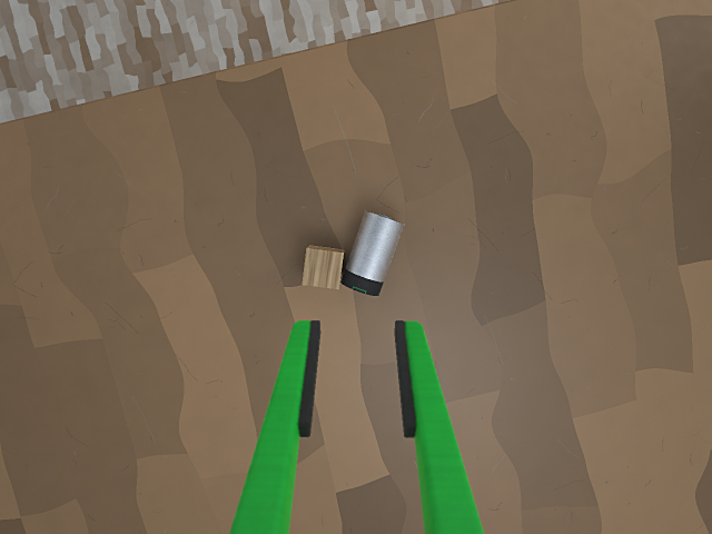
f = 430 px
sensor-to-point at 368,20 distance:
0.939 meters
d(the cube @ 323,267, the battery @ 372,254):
0.039 meters
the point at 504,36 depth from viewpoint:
0.340 meters
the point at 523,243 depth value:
0.361 meters
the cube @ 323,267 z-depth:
0.332 meters
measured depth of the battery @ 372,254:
0.328 meters
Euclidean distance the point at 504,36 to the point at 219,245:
0.285 meters
